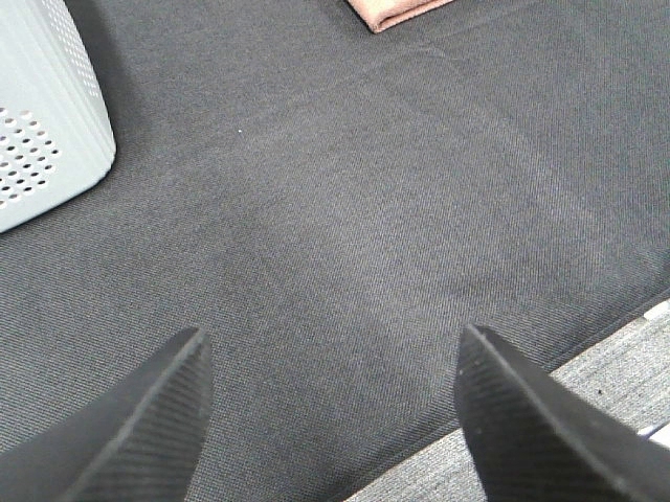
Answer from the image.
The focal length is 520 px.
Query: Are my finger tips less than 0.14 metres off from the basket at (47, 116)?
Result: no
